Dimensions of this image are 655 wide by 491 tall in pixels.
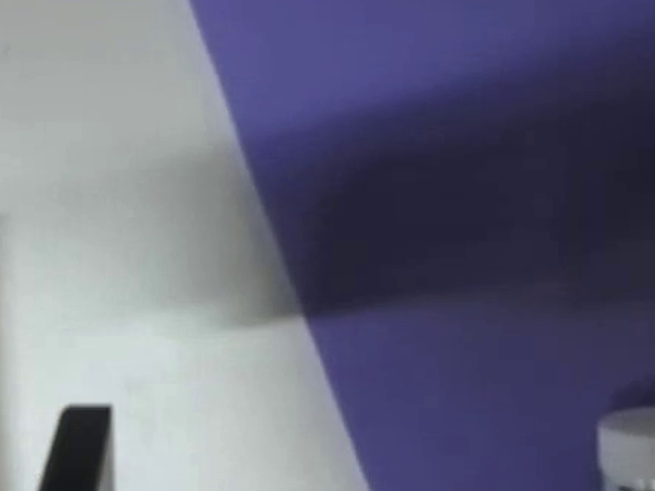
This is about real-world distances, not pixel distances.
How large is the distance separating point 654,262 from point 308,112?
2.80 inches

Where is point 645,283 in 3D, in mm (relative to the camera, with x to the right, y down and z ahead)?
(59, 8, 215)

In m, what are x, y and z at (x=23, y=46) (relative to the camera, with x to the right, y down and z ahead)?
(-0.061, -0.040, 0.216)

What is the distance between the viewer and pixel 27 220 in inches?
8.66

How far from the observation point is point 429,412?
21.9cm

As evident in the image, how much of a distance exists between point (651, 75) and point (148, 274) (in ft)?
0.335

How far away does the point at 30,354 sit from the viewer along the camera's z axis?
223mm

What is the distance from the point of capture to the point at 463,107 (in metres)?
0.213

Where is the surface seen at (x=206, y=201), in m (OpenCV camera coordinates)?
(-0.024, -0.009, 0.218)

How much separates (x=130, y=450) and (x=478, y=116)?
0.097m

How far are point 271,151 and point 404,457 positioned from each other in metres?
0.067

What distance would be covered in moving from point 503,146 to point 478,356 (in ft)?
0.134

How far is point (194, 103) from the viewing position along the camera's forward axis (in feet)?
0.708

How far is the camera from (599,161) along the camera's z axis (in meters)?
0.213

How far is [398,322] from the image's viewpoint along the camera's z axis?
0.217 metres

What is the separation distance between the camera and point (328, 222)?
0.216 m

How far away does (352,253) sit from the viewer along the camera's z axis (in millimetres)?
217
